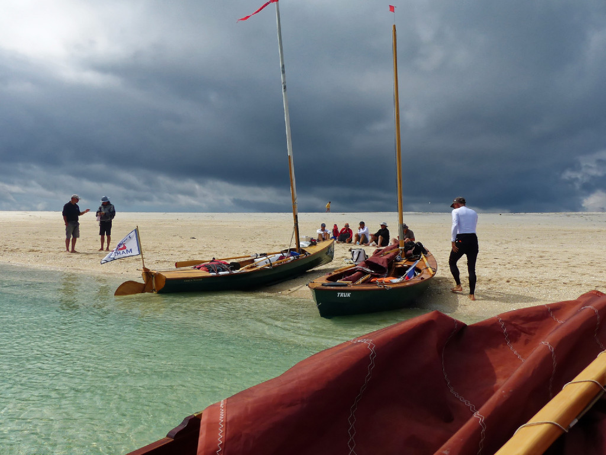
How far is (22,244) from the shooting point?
22.1 m

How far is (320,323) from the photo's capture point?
8.32 m

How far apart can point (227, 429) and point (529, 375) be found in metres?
1.87

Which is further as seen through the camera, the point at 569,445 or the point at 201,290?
the point at 201,290

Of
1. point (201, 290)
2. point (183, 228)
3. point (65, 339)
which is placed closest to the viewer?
point (65, 339)

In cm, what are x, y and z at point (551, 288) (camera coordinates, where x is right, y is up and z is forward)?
(705, -172, 1027)

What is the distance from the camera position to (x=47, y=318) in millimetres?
8641

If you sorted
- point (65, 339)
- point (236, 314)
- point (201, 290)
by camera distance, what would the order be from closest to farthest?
1. point (65, 339)
2. point (236, 314)
3. point (201, 290)

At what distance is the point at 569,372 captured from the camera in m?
2.53

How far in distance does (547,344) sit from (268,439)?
1986 mm

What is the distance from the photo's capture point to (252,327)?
26.5ft

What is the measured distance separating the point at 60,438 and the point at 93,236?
2569cm

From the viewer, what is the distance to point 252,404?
1956 millimetres

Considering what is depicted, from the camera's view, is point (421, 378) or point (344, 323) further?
point (344, 323)

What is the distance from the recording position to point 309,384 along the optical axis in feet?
6.77

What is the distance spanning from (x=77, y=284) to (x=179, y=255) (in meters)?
5.62

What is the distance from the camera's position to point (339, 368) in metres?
2.17

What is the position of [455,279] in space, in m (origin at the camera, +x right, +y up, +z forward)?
(4.30, -1.48, 10.19)

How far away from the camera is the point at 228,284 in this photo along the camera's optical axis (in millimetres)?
11133

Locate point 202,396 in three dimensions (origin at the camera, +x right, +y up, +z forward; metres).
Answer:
(-1.41, -2.36, 5.05)

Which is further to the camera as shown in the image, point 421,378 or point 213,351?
point 213,351

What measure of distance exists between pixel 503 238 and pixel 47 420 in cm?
2613

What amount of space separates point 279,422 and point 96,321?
26.6 feet
